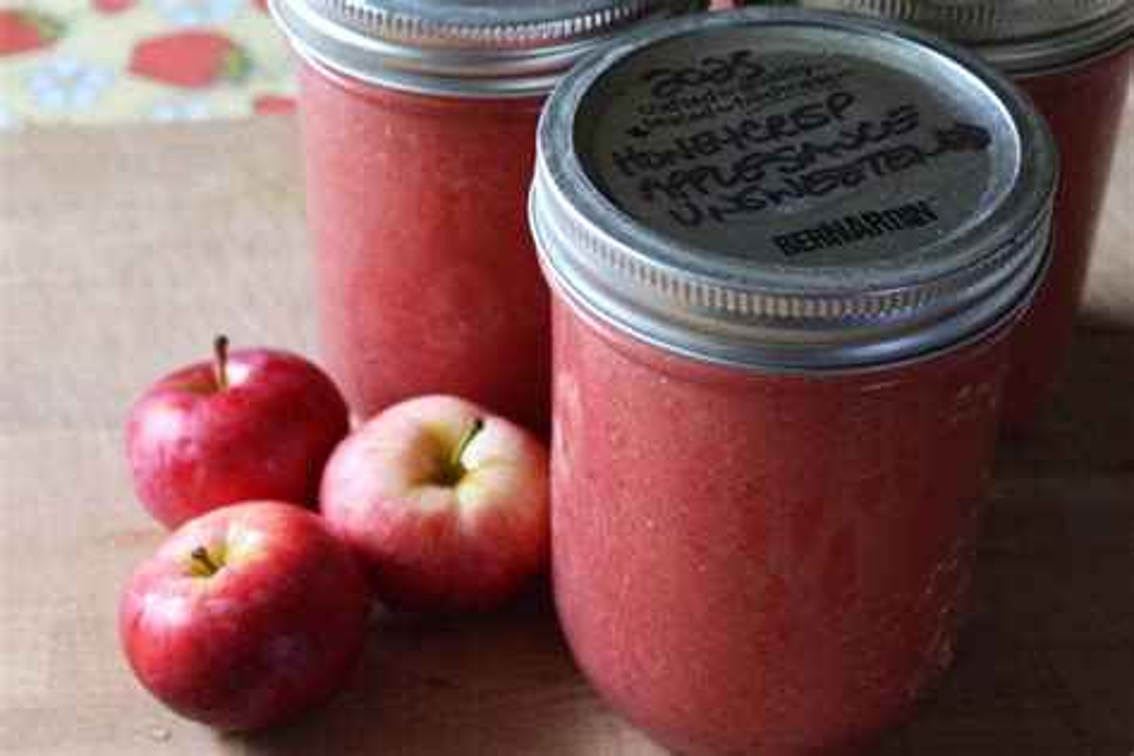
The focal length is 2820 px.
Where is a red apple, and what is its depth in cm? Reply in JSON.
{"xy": [245, 616], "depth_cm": 58.9}
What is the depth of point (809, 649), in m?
0.572
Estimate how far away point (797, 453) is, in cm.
54.1
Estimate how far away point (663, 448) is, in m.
0.550
